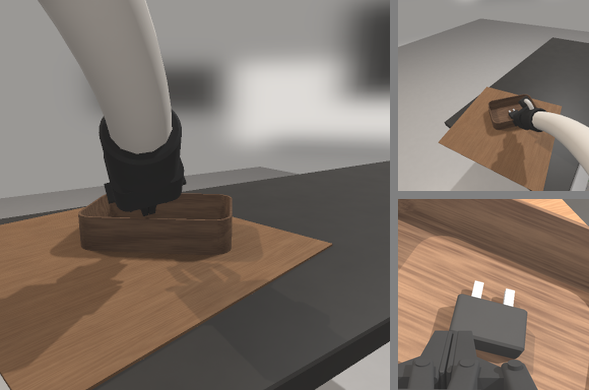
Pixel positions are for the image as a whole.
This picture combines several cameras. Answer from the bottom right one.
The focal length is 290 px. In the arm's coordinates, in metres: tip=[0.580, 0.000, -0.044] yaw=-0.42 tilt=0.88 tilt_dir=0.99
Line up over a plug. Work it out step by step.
Plug: at (491, 322)
Going straight down, the gripper lands at: (443, 378)
Offset right in the image ≈ 0.026 m
Offset up in the image ≈ 0.031 m
Image right, in the arm's axes = (cos(yaw), sin(yaw)) = (cos(-0.42), sin(-0.42)) = (0.913, -0.408)
Image up, in the arm's axes = (-sin(yaw), cos(yaw)) = (0.408, 0.913)
Move = offset right * image right + offset up * image up = 0.026 * (0.913, -0.408) + 0.031 * (0.408, 0.913) = (0.036, 0.018) m
New position = tip + move = (0.580, 0.000) + (0.036, 0.018) = (0.616, 0.018) m
Distance to move = sqrt(0.036^2 + 0.018^2) = 0.040 m
Lined up before the move (within 0.02 m)? 0.040 >= 0.02, so no
